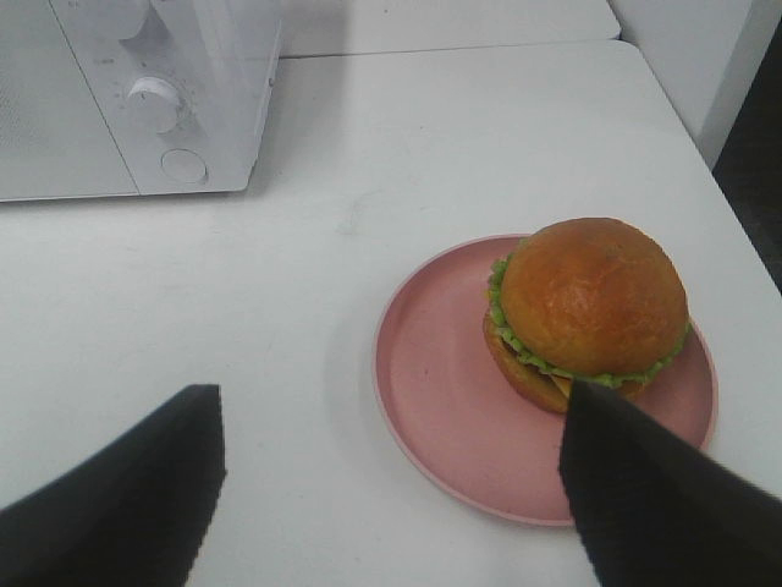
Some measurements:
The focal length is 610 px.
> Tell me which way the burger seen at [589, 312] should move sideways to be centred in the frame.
left
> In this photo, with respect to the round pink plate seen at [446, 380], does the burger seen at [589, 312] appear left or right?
right
